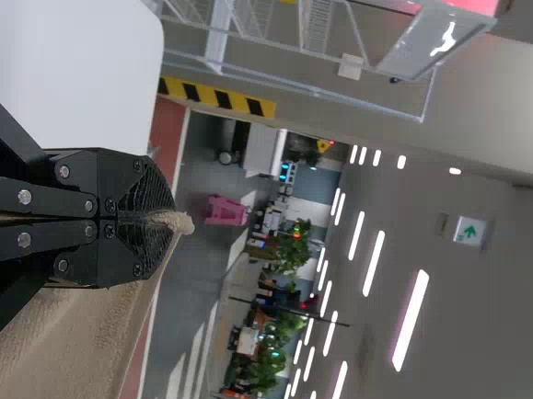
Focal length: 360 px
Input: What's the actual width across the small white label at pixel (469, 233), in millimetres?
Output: 233mm.
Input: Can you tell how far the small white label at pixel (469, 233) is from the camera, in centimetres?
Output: 303.6cm.
